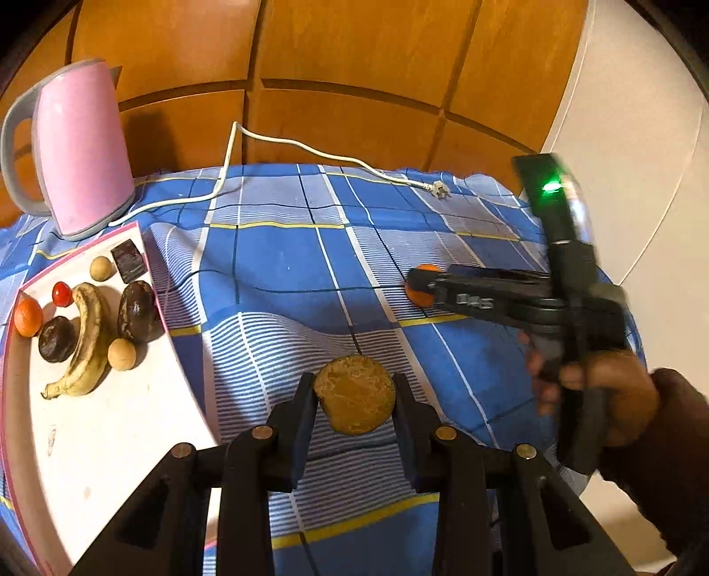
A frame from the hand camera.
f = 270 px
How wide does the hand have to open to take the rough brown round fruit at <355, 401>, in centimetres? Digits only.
3.0
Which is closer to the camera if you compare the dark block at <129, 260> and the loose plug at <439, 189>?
dark block
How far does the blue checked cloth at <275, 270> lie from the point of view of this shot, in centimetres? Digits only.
25.2
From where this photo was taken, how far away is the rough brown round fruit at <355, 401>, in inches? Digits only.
3.9
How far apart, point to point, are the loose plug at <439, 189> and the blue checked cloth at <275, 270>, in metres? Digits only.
0.370
